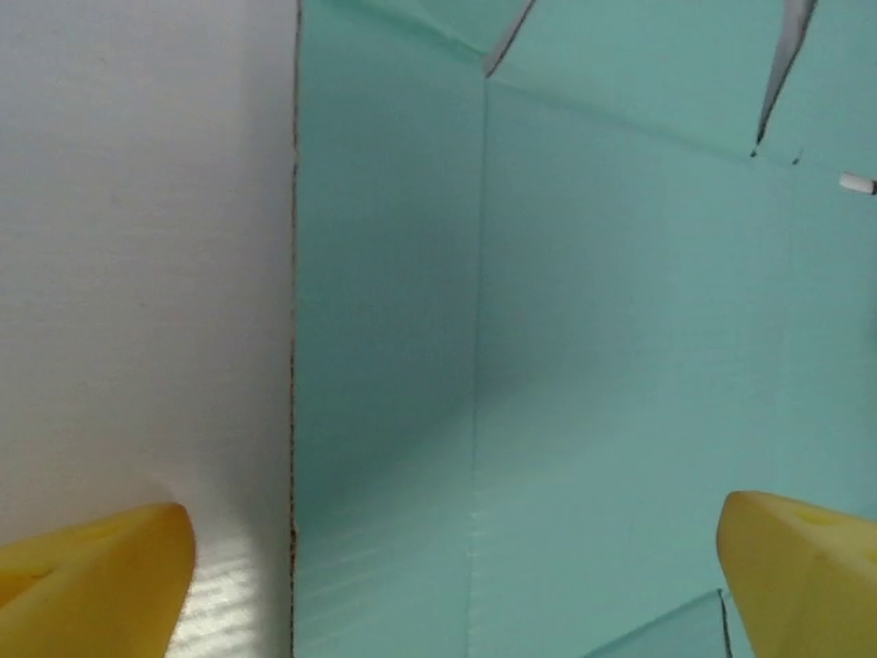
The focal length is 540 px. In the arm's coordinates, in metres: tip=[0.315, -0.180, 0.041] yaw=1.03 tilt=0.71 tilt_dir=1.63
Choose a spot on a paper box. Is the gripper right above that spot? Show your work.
Paper box: at (585, 305)
Where the gripper would land: (375, 484)
Error right in the image ~ 0.062 m
Error up in the image ~ 0.037 m
Image right, in the arm's axes = (cos(yaw), sin(yaw)) = (cos(1.03), sin(1.03)) = (0.515, 0.857)
Image up, in the arm's axes = (-sin(yaw), cos(yaw)) = (-0.857, 0.515)
Move = error right * image right + error up * image up = 0.062 * (0.515, 0.857) + 0.037 * (-0.857, 0.515) = (0.000, 0.072) m
Goal = tip + move = (0.315, -0.180) + (0.000, 0.072) = (0.315, -0.108) m
Distance to move = sqrt(0.000**2 + 0.072**2) = 0.072 m
Lined up (within 0.02 m)? 0.072 >= 0.02, so no
